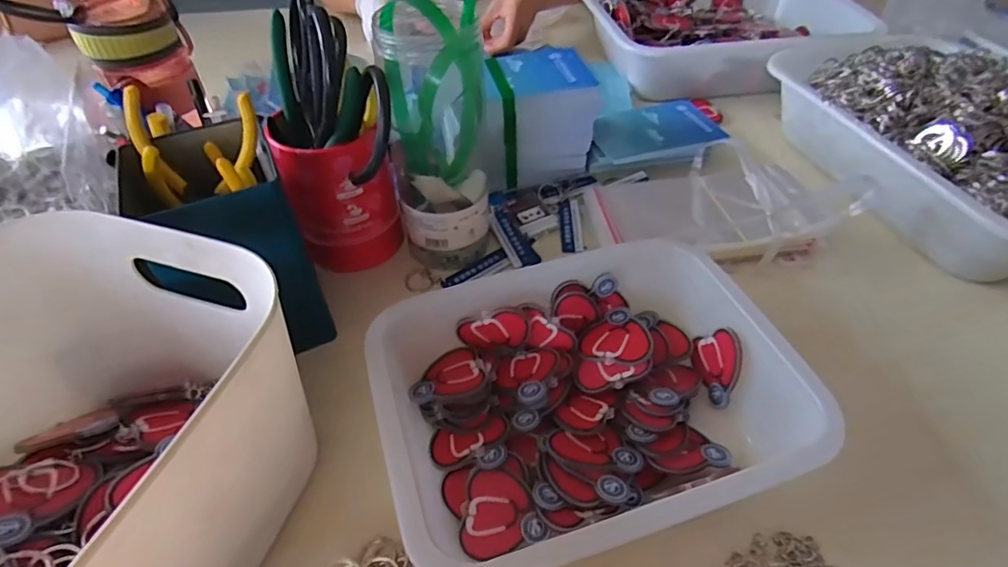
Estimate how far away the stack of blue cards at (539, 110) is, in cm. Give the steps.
Edges: (539, 48), (539, 184)
Physical span: about 13.3 cm
Apparent span = 184 - 48 = 136 px
Focal length: about 530 px
Distance from the camera = focal length * physical span / apparent span = 530 * 13.3 / 136 = 51.8 cm
